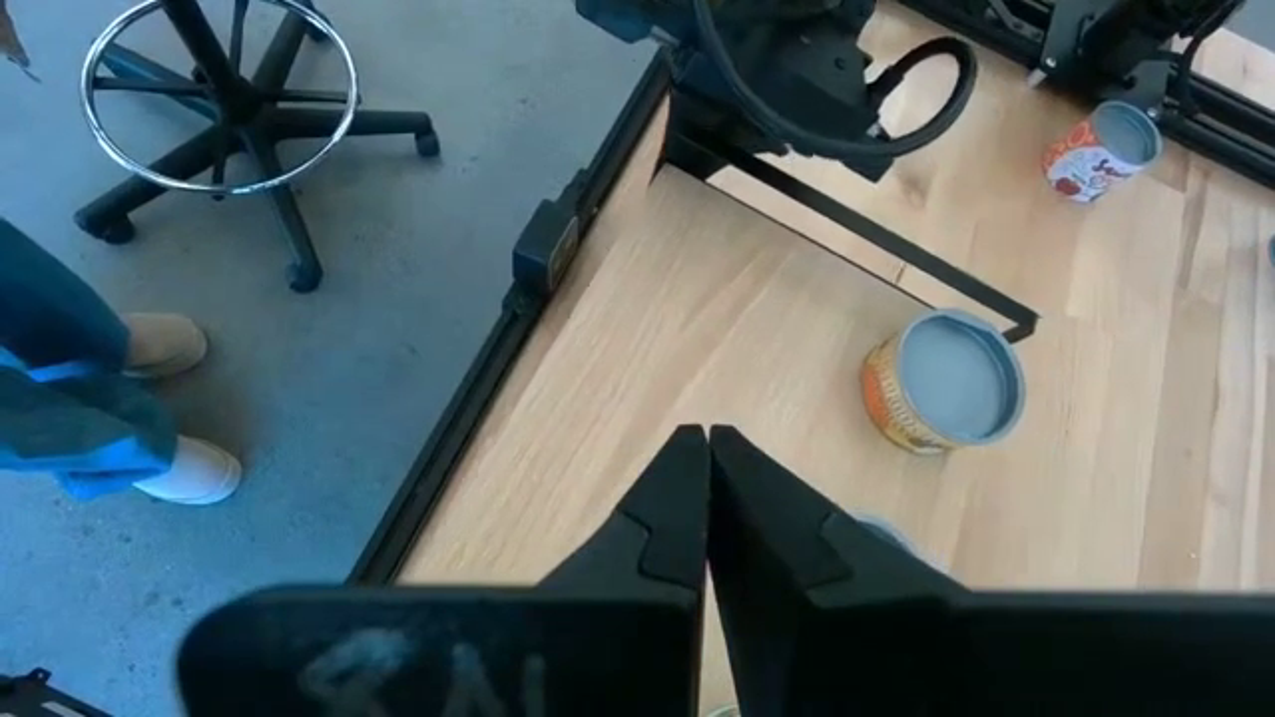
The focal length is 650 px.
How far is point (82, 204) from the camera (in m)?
1.135
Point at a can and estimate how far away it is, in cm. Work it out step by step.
Location: (1108, 148)
Opposite edges: (1078, 126), (1124, 178)
Apparent span = √((1124 - 1078)² + (178 - 126)²) = 69 px
True span ≈ 5.9 cm
Depth = focal length × true span / apparent span = 650 × 5.9 / 69 = 55.6 cm
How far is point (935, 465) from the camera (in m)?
0.472
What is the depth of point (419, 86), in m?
1.357
